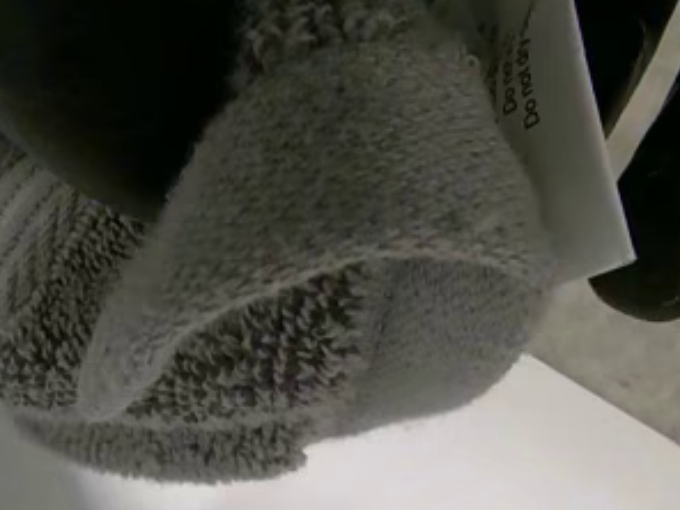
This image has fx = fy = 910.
Comparing the spot at [497, 497] and the spot at [612, 380], the smaller distance from the camera belongs to the spot at [497, 497].
As the crow flies, the spot at [660, 453] to the spot at [651, 490] is 84 mm.
Between the spot at [573, 407] and the spot at [612, 380], the distance is 66 mm.
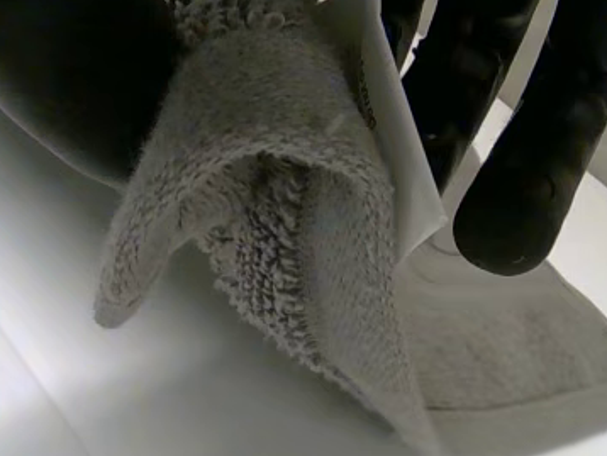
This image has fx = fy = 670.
As the crow flies, the spot at [353, 409] to the spot at [409, 451] is 24 mm.
Between the spot at [95, 438] and the spot at [236, 419], the distance is 45 mm.
